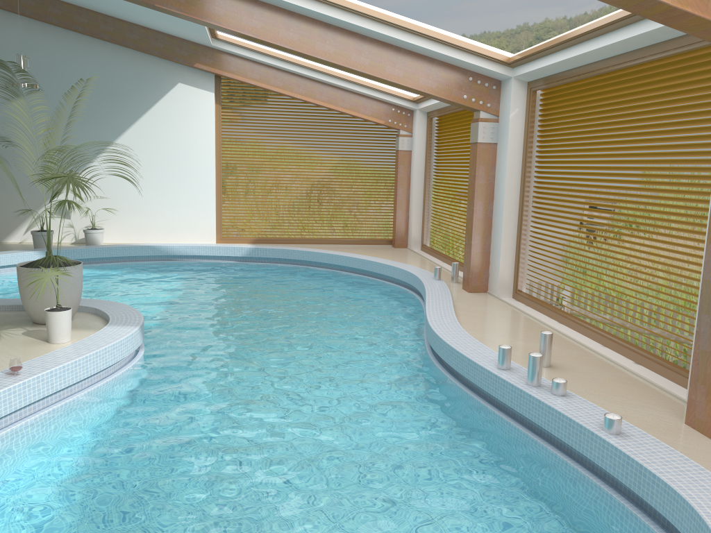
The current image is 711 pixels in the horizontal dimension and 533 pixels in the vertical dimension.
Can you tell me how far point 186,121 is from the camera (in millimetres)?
13159

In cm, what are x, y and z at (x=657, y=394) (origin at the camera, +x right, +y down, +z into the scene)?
(252, 107, 513)

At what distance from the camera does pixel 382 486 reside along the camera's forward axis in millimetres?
4019

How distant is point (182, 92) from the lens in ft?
42.8

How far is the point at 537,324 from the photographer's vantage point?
7.37 m

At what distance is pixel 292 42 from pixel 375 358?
4367mm

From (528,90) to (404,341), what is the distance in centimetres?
385

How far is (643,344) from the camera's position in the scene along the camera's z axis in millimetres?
15047

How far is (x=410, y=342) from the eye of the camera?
7.37m

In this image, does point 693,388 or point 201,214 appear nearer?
point 693,388

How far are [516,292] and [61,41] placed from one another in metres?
10.4

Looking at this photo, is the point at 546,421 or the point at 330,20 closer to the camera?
the point at 546,421

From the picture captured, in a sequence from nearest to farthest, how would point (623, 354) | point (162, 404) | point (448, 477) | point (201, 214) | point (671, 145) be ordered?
1. point (448, 477)
2. point (162, 404)
3. point (671, 145)
4. point (623, 354)
5. point (201, 214)

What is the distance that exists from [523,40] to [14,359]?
15.8 meters

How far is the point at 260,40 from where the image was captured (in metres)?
8.17

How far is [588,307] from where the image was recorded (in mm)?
16337

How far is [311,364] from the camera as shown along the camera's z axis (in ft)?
21.2

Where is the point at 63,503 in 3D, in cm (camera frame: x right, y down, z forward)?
(-176, 143, 372)

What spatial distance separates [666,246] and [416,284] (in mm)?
7686

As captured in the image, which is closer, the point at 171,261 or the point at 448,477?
the point at 448,477

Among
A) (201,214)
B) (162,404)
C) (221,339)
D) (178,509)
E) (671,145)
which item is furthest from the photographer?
(201,214)

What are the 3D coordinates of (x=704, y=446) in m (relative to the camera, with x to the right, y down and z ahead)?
(2.36, 1.22, 4.16)

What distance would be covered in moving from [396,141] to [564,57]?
702 centimetres
